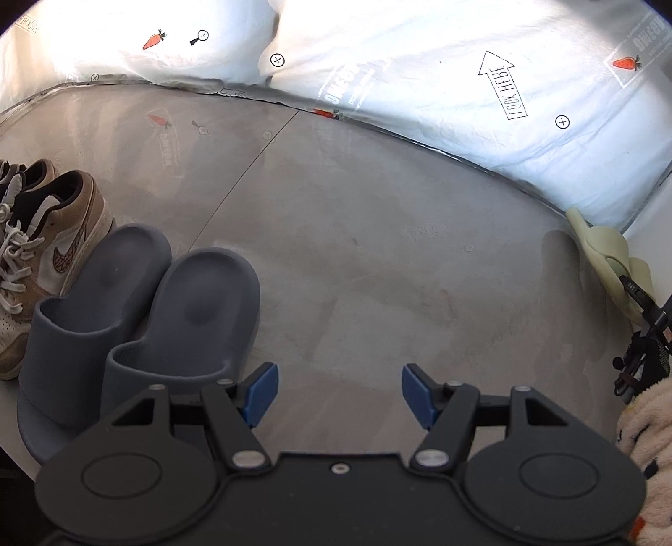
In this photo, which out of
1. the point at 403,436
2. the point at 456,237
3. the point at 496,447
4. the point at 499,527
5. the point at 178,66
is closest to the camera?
the point at 499,527

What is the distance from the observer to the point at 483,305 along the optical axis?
1.212 ft

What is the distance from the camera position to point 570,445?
5.3 centimetres

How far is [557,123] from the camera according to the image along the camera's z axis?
411 millimetres

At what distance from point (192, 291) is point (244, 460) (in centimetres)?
23.6

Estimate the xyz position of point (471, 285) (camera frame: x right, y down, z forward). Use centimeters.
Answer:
(16.9, -0.9, 38.4)

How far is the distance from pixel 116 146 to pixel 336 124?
405 mm

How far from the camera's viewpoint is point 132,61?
18.16 inches

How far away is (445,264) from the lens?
1.286 feet

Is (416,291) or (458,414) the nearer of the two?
(458,414)

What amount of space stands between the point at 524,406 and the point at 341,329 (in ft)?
0.78

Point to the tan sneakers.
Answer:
(47,253)

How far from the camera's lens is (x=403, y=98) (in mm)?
484

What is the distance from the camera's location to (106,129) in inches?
16.10

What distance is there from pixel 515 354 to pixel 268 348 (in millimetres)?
294

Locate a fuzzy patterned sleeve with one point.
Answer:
(647, 425)

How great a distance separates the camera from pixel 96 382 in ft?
0.61

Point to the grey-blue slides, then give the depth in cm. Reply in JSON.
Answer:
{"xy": [183, 327], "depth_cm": 24.3}

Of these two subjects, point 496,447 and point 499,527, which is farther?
point 496,447

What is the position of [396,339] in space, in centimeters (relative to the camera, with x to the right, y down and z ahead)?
(5.6, 4.9, 31.7)
